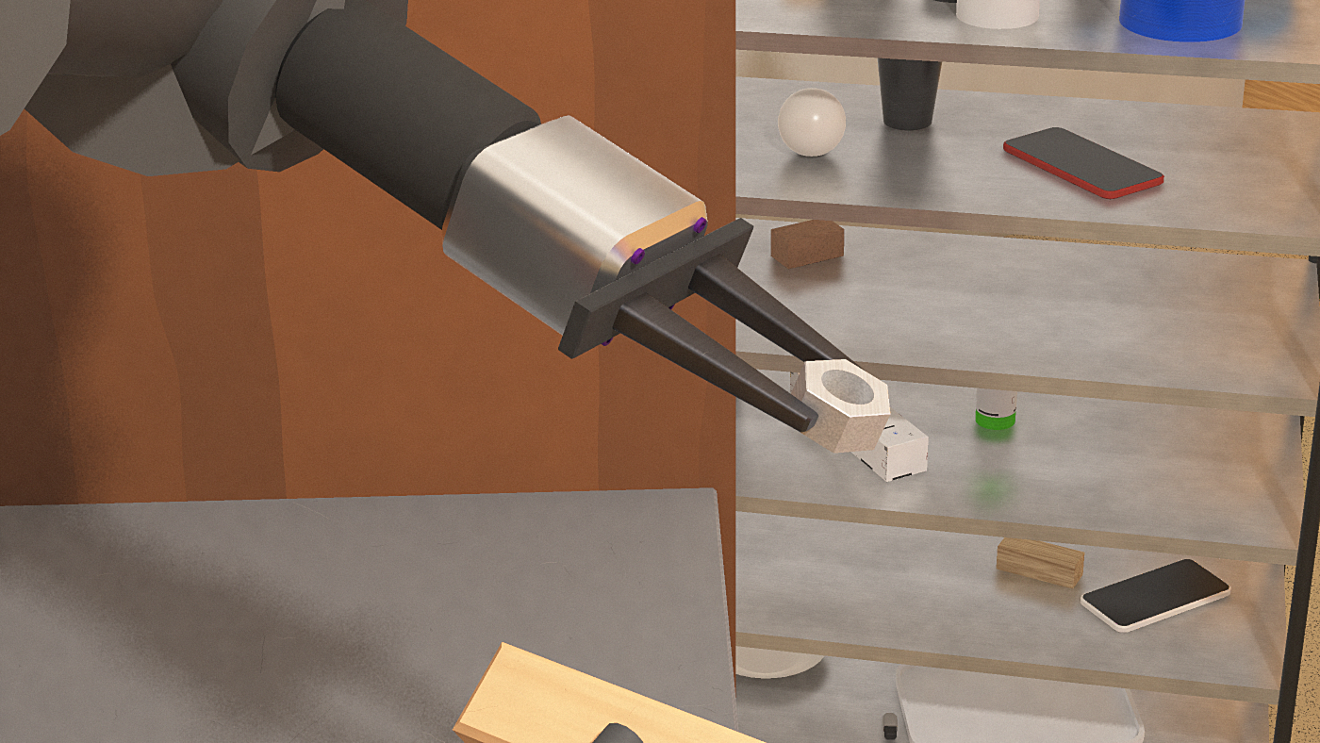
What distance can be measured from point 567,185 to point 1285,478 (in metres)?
1.838

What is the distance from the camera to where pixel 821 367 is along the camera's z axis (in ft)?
2.241

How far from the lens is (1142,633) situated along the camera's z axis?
2.448 meters

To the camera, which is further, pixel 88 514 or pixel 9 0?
pixel 88 514

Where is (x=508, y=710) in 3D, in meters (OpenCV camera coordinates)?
(-0.036, 0.082, 0.567)

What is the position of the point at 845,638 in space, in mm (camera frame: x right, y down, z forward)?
(193, 278, 2447)

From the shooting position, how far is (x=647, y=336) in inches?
26.75

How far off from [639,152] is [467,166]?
44.8 centimetres

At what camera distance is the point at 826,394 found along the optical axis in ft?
2.204

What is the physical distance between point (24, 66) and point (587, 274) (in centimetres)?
19.8

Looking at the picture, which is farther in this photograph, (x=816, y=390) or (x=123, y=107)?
(x=123, y=107)

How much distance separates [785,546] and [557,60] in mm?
1543

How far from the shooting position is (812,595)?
252.1 centimetres

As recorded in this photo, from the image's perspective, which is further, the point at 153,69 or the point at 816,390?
the point at 153,69

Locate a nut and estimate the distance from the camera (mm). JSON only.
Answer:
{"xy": [843, 404], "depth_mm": 670}

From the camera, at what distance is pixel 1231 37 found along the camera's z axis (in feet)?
6.962

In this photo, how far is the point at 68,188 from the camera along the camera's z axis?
1.141 m

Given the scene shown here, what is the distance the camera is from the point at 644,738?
55.1 centimetres
